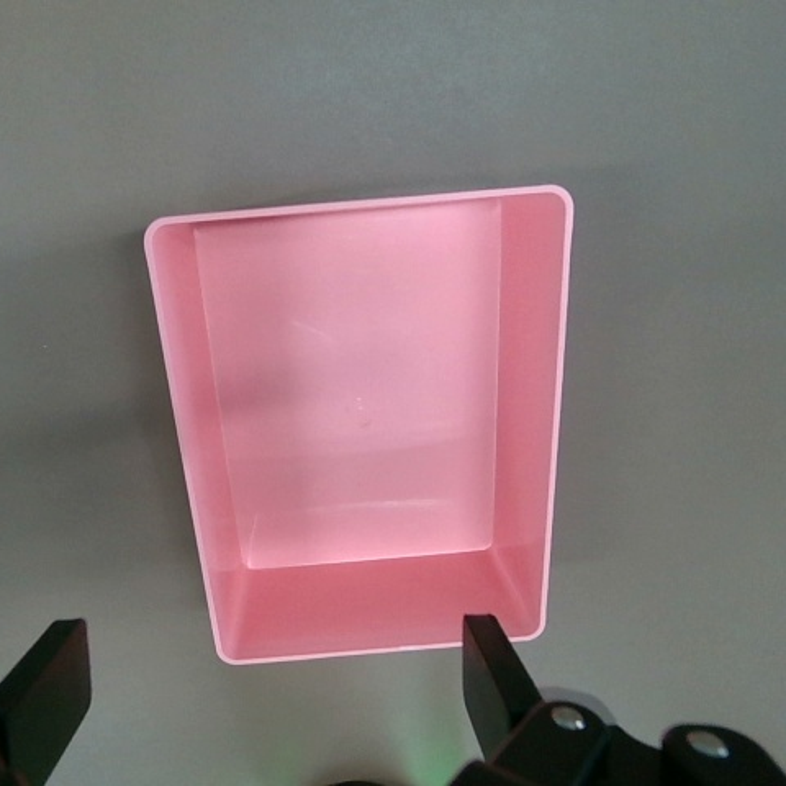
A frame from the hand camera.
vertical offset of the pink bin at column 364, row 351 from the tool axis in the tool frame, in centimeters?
up: 5.6 centimeters
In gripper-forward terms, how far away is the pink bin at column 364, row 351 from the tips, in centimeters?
approx. 32.6 centimeters
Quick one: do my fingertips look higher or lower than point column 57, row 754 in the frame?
higher
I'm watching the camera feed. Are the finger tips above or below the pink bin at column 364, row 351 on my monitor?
below
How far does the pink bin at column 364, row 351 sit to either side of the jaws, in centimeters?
right: 4.9 centimeters
